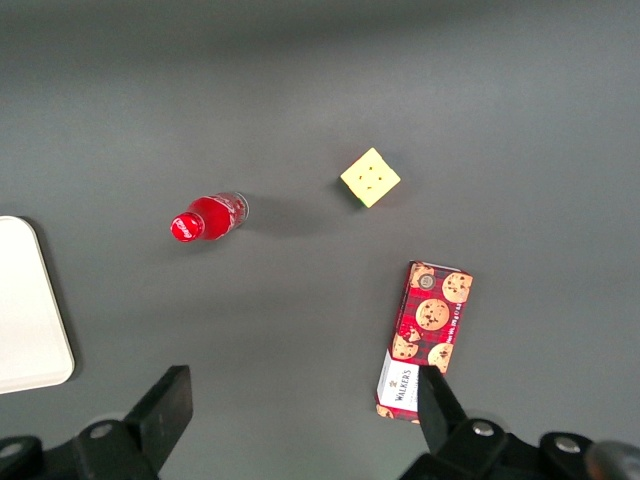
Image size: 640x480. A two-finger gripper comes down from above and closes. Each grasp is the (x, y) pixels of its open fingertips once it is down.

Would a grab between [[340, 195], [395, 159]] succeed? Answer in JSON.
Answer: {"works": true}

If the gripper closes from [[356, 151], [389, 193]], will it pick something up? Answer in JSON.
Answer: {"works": true}

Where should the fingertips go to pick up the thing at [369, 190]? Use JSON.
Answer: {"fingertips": [[346, 196], [388, 158]]}

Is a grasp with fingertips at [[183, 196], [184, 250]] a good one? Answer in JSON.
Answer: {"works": true}

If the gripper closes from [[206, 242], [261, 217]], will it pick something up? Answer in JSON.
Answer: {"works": false, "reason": "finger_hits_object"}

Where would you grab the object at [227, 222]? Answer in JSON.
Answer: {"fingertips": [[190, 199], [211, 242]]}

